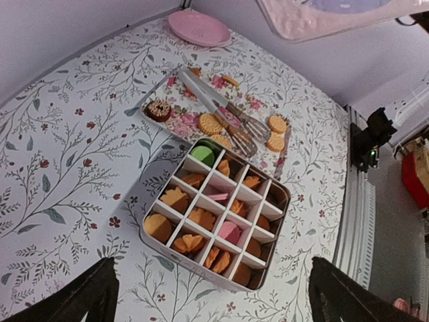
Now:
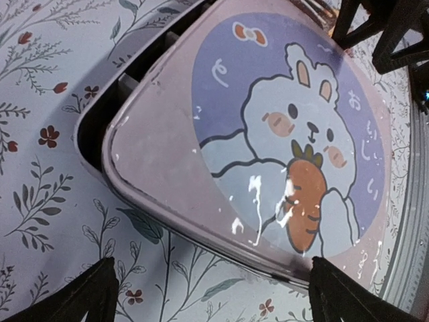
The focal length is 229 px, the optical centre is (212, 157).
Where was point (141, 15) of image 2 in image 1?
[153, 151]
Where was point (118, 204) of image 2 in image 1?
[153, 253]
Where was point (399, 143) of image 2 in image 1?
[331, 203]
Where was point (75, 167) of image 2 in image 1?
[130, 237]
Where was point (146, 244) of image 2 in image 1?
[166, 271]
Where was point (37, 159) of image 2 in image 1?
[109, 232]
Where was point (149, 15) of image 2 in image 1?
[157, 151]
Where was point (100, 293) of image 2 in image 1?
on the gripper
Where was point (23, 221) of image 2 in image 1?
hidden
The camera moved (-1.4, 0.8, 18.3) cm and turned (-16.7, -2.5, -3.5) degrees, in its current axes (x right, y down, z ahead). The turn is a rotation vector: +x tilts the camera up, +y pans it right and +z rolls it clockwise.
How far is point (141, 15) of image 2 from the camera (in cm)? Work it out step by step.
In image 1: (153, 151)
Lens distortion: too large to triangulate
Depth by eye: about 17.7 cm
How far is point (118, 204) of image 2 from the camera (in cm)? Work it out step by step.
In image 1: (153, 253)
Lens distortion: too large to triangulate
Depth by eye: about 13.9 cm
